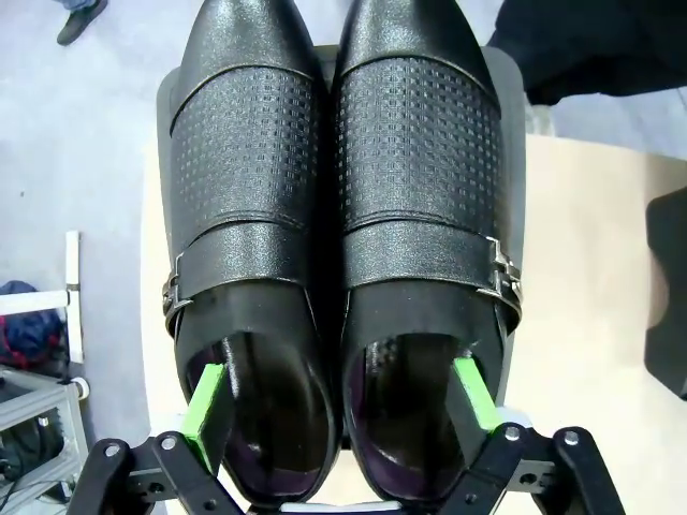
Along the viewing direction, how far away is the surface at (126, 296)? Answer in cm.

124.3 centimetres

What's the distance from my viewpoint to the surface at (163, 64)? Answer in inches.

48.8 inches

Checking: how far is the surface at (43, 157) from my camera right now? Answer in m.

1.297 metres

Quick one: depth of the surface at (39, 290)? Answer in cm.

127.8 centimetres

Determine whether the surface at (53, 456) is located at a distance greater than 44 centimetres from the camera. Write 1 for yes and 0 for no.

1

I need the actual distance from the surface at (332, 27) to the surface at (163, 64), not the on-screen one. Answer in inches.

25.7 inches

